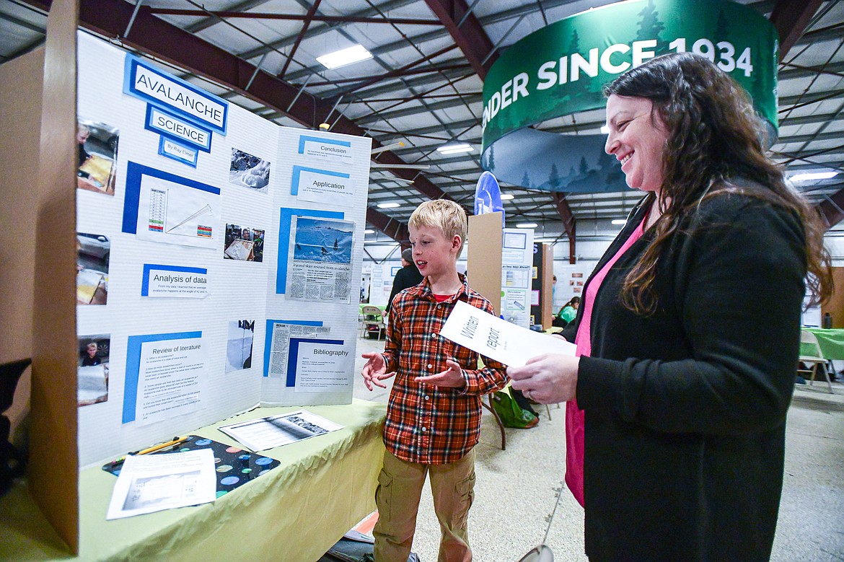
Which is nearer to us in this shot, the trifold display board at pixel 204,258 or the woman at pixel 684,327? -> The woman is nearer the lens.
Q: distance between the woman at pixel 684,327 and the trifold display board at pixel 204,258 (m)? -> 1.14m
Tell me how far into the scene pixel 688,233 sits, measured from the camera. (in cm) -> 79cm or so.
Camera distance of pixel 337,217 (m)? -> The camera is 1.56m from pixel 337,217.
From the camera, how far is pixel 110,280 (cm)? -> I'd say 107cm.
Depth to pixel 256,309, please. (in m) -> It's about 1.46m away.
